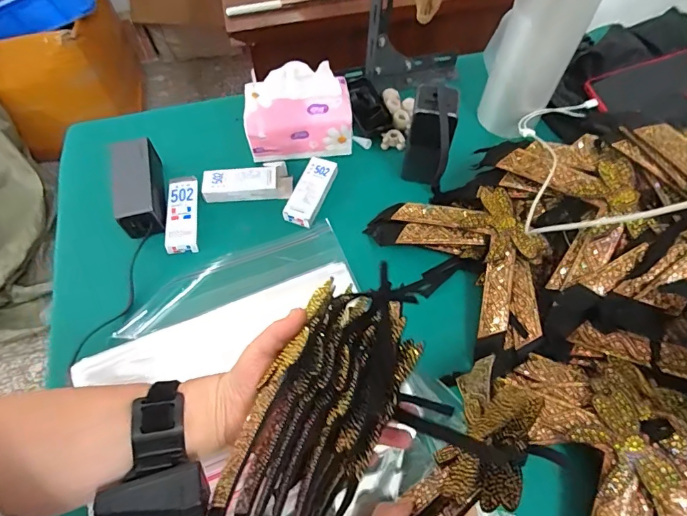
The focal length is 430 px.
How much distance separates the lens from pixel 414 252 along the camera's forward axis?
535 mm

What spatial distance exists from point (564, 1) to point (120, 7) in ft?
5.757

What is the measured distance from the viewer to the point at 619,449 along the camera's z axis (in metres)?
0.393

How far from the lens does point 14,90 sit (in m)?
1.313

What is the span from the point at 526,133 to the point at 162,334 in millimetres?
507

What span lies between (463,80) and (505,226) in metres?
0.351

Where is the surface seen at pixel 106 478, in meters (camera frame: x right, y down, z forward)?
(-0.166, 0.154, 0.300)

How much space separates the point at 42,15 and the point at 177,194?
3.416 feet

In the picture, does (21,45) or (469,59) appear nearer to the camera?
(469,59)

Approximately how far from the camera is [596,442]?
401 millimetres

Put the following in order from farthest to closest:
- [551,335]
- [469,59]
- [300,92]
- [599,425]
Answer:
[469,59], [300,92], [551,335], [599,425]

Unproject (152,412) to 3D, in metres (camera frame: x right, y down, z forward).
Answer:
(-0.140, 0.113, 0.313)

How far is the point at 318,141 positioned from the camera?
0.590 m

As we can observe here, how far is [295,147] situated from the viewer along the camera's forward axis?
59.9cm

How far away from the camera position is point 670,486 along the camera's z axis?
378mm

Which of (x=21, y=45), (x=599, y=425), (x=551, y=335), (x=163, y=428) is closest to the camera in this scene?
(x=163, y=428)

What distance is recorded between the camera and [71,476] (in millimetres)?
288

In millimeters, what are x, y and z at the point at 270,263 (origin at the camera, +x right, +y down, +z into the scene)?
(-94, 7, 548)

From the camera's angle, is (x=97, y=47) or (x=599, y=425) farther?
(x=97, y=47)

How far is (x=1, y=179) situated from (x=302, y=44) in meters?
1.089

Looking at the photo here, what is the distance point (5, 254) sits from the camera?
1278mm

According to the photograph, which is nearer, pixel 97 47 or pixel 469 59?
pixel 469 59

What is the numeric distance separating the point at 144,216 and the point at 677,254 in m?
0.593
